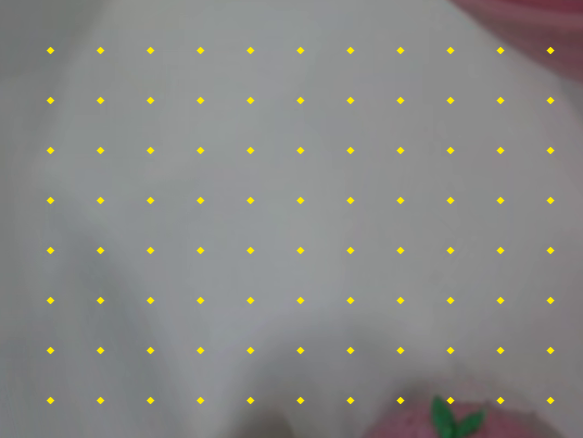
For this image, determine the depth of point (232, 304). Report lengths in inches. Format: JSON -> {"answer_in": 9.9}
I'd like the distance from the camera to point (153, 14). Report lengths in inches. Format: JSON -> {"answer_in": 12.4}
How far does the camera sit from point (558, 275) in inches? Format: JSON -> {"answer_in": 8.4}
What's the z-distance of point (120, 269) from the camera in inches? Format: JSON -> {"answer_in": 10.9}
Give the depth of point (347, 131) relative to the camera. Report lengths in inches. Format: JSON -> {"answer_in": 10.1}
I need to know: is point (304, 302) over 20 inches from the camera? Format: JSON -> {"answer": false}
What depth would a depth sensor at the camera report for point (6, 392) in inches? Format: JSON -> {"answer_in": 10.9}
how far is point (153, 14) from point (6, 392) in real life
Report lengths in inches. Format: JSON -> {"answer_in": 7.2}
